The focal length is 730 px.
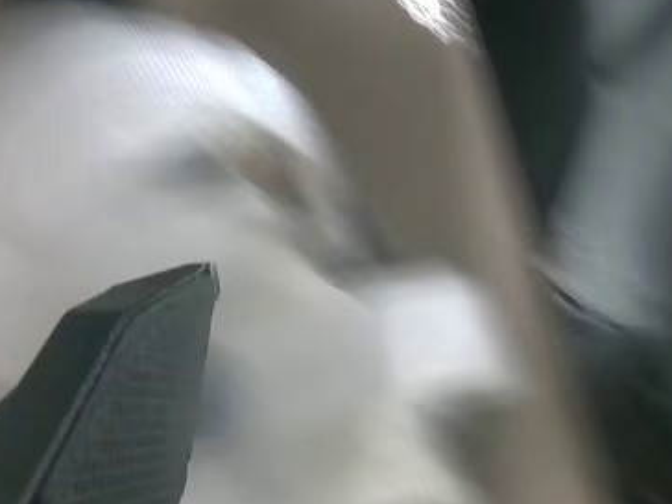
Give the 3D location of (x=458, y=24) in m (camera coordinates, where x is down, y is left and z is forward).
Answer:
(-0.107, -0.058, 0.339)

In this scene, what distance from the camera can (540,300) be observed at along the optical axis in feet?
0.842

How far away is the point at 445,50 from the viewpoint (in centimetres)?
32.3

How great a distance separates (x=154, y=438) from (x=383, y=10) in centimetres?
27.3

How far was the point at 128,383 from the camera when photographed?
76 millimetres

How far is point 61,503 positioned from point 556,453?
0.613 feet

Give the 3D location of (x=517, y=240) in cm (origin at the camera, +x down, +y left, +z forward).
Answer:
(-0.5, -6.9, 27.0)

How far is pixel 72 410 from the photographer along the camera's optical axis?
0.066 m

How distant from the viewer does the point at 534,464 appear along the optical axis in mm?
216

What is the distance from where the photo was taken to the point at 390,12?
1.057ft

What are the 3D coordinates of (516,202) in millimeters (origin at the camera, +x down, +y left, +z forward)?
(-20, -72, 285)

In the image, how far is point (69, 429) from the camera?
64 mm

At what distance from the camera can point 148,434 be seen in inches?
3.18

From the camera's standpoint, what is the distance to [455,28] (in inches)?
13.24
